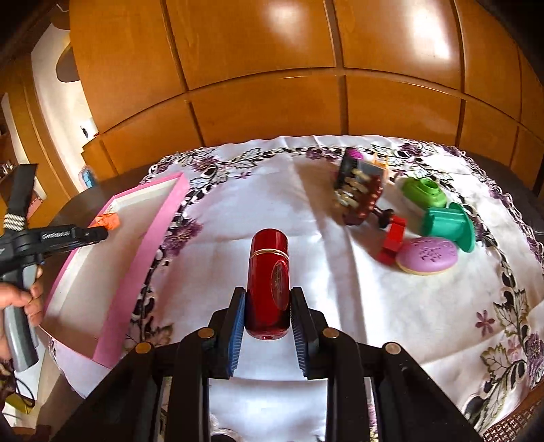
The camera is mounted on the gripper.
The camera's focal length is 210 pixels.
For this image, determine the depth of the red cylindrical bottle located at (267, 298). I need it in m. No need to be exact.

0.11 m.

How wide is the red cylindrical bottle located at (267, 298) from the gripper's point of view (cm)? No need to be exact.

2 cm.

